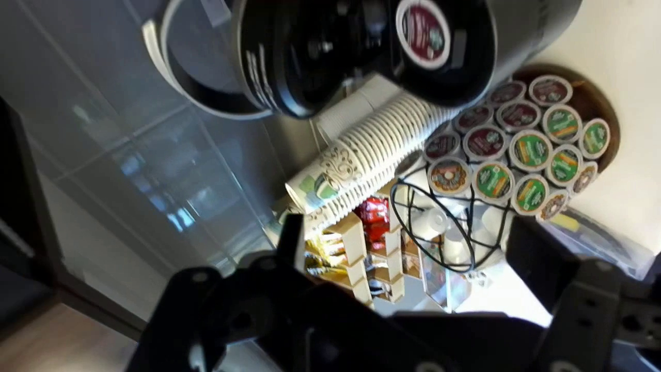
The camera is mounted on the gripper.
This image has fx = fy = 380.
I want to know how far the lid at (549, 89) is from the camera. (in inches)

19.3 in

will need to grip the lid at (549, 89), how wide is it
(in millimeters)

51 mm

